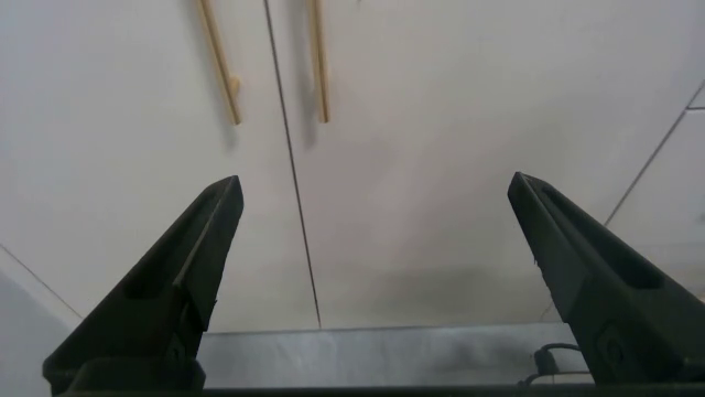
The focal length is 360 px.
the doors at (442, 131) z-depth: 36 cm
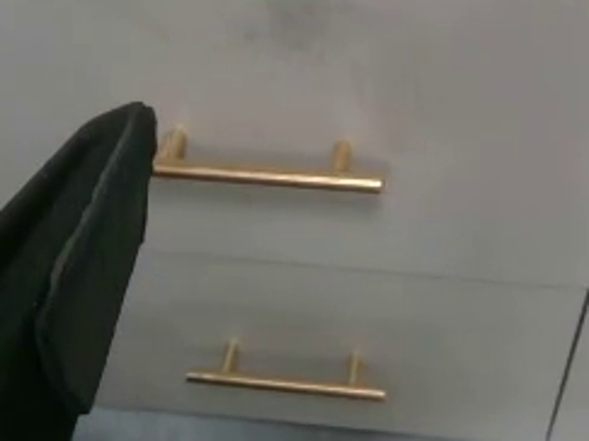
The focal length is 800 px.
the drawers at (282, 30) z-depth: 40 cm
